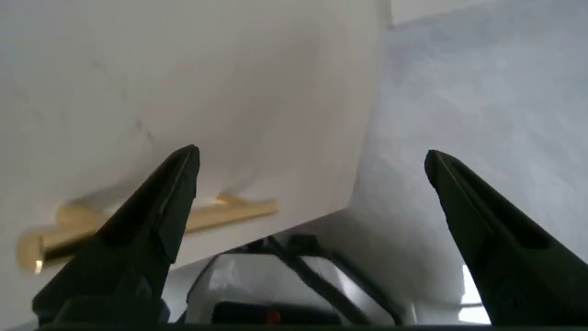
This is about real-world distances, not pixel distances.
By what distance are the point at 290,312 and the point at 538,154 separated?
23.93 inches

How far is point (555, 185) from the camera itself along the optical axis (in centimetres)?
62.0

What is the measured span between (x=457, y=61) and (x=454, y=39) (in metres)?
0.052

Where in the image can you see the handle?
(231, 214)

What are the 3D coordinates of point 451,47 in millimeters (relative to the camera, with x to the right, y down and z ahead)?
(370, -272, 697)

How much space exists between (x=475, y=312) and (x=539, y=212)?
0.256 meters

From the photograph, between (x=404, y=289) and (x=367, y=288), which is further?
(x=404, y=289)

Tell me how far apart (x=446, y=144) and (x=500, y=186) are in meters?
0.143

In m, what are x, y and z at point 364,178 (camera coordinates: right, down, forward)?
(0.181, 0.037, 0.763)

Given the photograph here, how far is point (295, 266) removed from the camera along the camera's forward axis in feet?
1.796

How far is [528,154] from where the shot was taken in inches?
25.18

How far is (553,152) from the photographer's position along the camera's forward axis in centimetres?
62.4

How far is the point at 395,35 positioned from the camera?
29.17 inches

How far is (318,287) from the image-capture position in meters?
0.531

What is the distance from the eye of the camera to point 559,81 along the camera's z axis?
62.5 centimetres

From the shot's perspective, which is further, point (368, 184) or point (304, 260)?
point (368, 184)

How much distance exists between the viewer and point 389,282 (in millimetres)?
734
